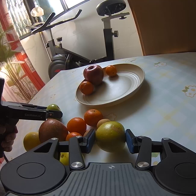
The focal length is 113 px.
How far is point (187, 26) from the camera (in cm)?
29.8
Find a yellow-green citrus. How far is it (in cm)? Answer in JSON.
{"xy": [110, 136], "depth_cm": 12.2}
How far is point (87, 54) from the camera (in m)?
1.171
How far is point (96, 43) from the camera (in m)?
1.056
